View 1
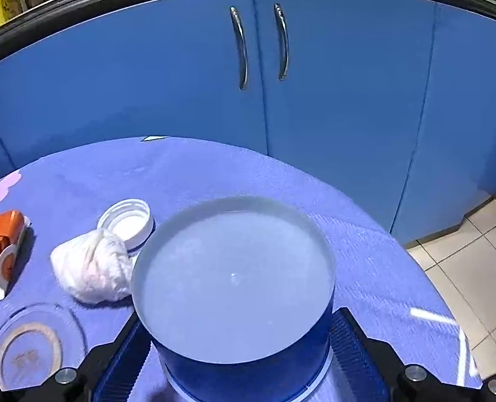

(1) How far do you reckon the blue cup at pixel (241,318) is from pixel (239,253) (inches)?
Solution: 1.0 inches.
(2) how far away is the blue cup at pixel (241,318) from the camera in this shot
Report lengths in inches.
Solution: 3.6 inches.
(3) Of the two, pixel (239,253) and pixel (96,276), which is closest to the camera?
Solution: Pixel (239,253).
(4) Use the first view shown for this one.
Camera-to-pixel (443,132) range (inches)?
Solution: 24.3 inches.
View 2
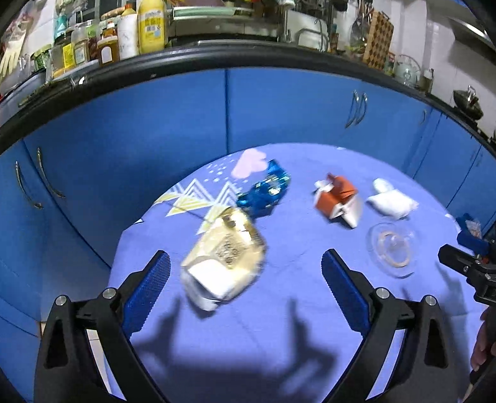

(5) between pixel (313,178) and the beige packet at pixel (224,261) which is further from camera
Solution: Pixel (313,178).
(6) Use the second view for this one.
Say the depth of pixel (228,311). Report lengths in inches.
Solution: 5.8 inches.
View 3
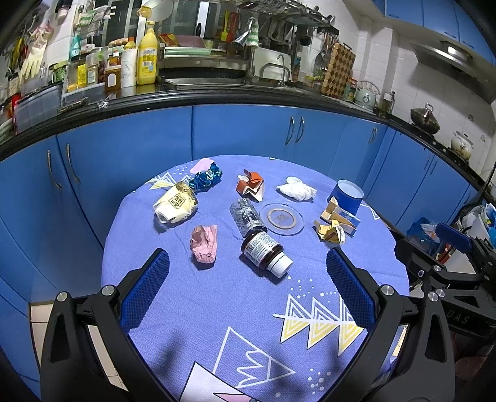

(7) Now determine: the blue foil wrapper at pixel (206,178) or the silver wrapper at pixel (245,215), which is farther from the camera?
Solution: The blue foil wrapper.
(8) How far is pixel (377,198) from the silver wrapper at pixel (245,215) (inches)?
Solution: 60.9 inches.
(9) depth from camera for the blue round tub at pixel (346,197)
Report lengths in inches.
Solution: 14.4 inches.
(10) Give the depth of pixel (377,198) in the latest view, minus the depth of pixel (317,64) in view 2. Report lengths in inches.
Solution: 42.1 inches.
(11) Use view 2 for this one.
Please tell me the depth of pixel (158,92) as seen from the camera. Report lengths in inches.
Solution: 9.2 inches.
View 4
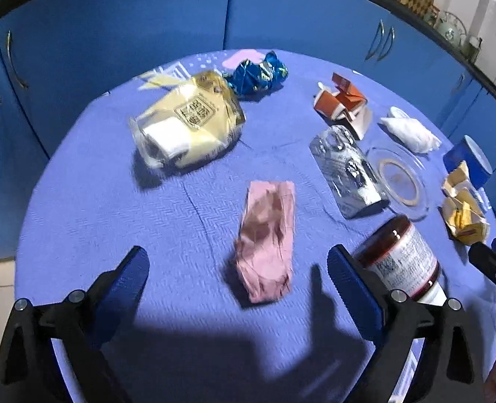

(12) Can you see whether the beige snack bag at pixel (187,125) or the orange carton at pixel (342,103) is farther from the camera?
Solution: The orange carton.
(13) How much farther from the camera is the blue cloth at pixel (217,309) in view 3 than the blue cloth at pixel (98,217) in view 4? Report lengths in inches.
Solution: 3.3 inches.
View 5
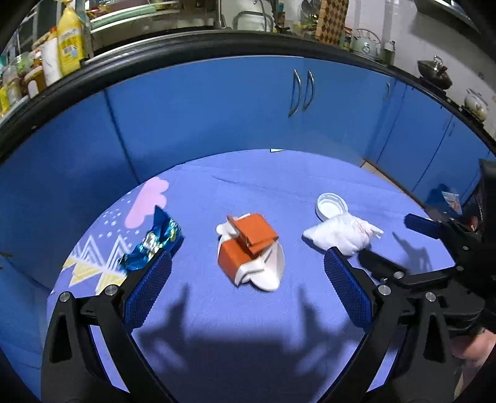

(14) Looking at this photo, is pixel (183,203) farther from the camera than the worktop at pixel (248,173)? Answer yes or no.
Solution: No.
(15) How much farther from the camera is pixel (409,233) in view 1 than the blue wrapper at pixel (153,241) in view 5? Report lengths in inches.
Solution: 27.0 inches.
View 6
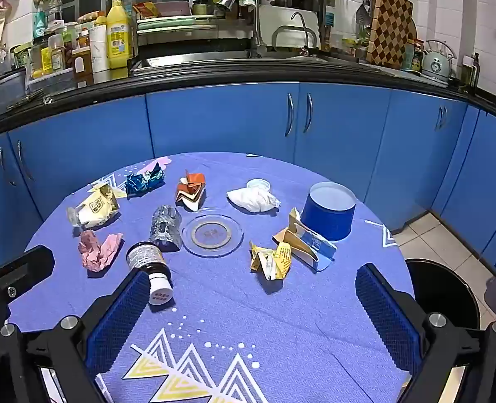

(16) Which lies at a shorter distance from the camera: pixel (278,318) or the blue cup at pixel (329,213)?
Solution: Pixel (278,318).
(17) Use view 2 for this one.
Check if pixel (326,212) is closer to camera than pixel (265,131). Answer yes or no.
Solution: Yes.
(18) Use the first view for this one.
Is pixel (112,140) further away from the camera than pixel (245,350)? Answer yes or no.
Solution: Yes.
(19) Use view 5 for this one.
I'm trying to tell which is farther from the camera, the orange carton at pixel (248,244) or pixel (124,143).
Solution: Pixel (124,143).
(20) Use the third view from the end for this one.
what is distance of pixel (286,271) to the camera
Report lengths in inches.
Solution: 4.1 inches.
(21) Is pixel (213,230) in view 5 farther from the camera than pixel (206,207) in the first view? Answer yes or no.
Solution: Yes.
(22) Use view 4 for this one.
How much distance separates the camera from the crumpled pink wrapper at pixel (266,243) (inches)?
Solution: 4.2 inches.
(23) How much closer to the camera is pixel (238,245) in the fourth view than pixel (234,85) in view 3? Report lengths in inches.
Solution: 16.8 inches.
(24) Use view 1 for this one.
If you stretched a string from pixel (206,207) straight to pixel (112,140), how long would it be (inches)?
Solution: 9.8 inches.
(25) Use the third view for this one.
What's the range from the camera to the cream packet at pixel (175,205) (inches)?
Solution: 12.1 inches.
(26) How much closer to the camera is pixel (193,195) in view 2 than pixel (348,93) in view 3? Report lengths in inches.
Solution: 43.0 inches.
